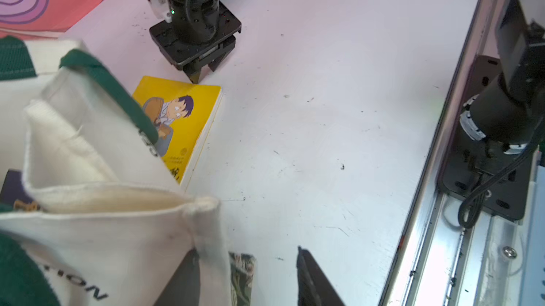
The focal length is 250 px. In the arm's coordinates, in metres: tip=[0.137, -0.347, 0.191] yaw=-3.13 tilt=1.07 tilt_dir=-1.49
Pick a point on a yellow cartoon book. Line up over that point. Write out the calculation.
Yellow cartoon book: pixel (180, 105)
Where the gripper would land: (270, 290)
Gap right in the picture ≈ -0.124 m
Gap up in the picture ≈ 0.227 m
Picture right, in the arm's axes = (cos(yaw), sin(yaw)) = (cos(-3.13), sin(-3.13)) = (-1.000, -0.012)
Picture up, in the arm's axes = (-sin(yaw), cos(yaw)) = (0.012, -1.000)
Move = gap right × picture right + gap up × picture up = -0.124 × (-1.000, -0.012) + 0.227 × (0.012, -1.000) = (0.127, -0.226) m
Goal = tip + move = (0.137, -0.347) + (0.127, -0.226) = (0.264, -0.573) m
Length of the move = √(0.127² + (-0.226)²) = 0.259 m
Lined up to begin with (within 0.02 m)? 0.259 ≥ 0.02, so no
